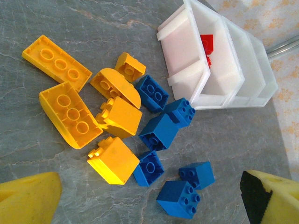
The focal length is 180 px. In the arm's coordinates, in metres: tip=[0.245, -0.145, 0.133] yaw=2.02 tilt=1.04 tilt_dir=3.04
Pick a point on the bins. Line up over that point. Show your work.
Bins: pixel (185, 55)
Spot straight below the gripper: (68, 183)
Offset right in the image ≈ 0.140 m
Offset up in the image ≈ 0.193 m
Image right, in the arm's axes = (cos(yaw), sin(yaw)) = (cos(2.02), sin(2.02)) = (-0.434, 0.901)
Image up, in the arm's axes = (-sin(yaw), cos(yaw)) = (-0.901, -0.434)
Move = offset right × image right + offset up × image up = 0.140 × (-0.434, 0.901) + 0.193 × (-0.901, -0.434) = (-0.235, 0.042) m
New position = tip + move = (0.245, -0.145) + (-0.235, 0.042) = (0.010, -0.103) m
Length of the move = √((-0.235)² + 0.042²) = 0.239 m
Lined up before moving (within 0.02 m)? 0.239 ≥ 0.02, so no
